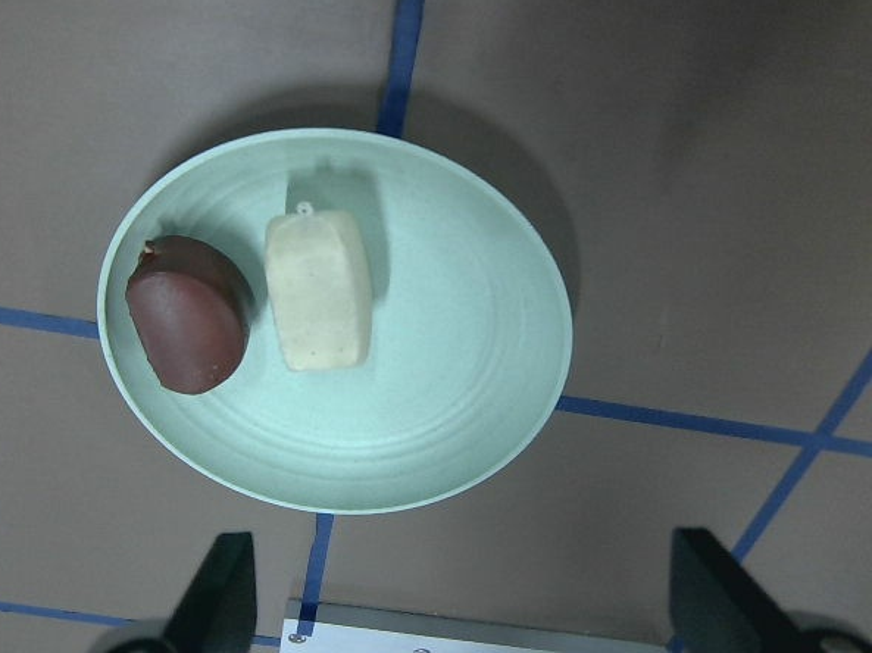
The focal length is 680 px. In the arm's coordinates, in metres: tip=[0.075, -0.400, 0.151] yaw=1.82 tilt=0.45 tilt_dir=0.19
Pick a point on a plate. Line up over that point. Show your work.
Plate: at (455, 389)
Where the gripper would land: (443, 253)
Gap right in the image ≈ 0.007 m
Gap up in the image ≈ -0.073 m
Image right, in the arm's axes = (cos(yaw), sin(yaw)) = (cos(1.82), sin(1.82)) = (-0.247, 0.969)
Image up, in the arm's axes = (-sin(yaw), cos(yaw)) = (-0.969, -0.247)
Move = gap right × image right + gap up × image up = 0.007 × (-0.247, 0.969) + (-0.073) × (-0.969, -0.247) = (0.069, 0.025) m
New position = tip + move = (0.075, -0.400) + (0.069, 0.025) = (0.144, -0.375) m
Length of the move = √(0.069² + 0.025²) = 0.073 m
Lined up to begin with (within 0.02 m)? 0.073 ≥ 0.02, so no
